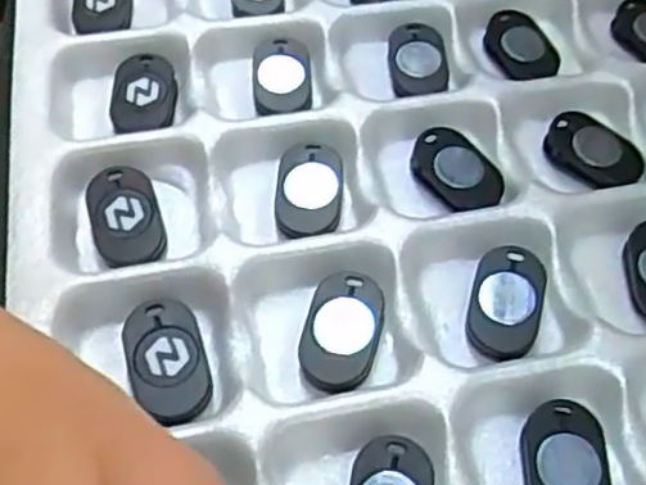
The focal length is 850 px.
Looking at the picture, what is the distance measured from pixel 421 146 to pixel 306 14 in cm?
6.4

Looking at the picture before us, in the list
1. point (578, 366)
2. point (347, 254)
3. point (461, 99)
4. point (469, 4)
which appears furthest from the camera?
point (469, 4)

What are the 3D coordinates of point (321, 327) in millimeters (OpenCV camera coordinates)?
(0, 20, 205)

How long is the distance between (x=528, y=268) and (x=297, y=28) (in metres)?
0.108

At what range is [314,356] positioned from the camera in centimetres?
20.2

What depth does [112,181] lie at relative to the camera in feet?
0.747

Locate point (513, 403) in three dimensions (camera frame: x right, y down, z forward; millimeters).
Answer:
(44, 37, 196)

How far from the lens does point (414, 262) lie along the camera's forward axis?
0.716 ft

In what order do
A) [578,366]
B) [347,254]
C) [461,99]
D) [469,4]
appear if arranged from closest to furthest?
[578,366] → [347,254] → [461,99] → [469,4]

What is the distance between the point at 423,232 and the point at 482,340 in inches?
1.26

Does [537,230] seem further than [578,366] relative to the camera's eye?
Yes

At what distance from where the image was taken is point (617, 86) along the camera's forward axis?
9.73 inches

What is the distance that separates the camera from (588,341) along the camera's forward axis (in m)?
0.197

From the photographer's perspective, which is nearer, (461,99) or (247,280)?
(247,280)

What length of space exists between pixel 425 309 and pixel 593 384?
0.146 feet

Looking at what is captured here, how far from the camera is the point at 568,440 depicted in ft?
0.614

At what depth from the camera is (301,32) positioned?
26.3 cm

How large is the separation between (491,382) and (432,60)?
10.9 cm

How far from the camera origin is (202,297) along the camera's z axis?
0.685 feet

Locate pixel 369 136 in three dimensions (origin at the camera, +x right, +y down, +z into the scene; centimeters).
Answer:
(1.3, -3.1, 24.5)

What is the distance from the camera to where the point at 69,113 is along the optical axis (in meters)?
0.258

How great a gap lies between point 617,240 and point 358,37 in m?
0.104

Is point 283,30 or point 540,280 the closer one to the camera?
point 540,280
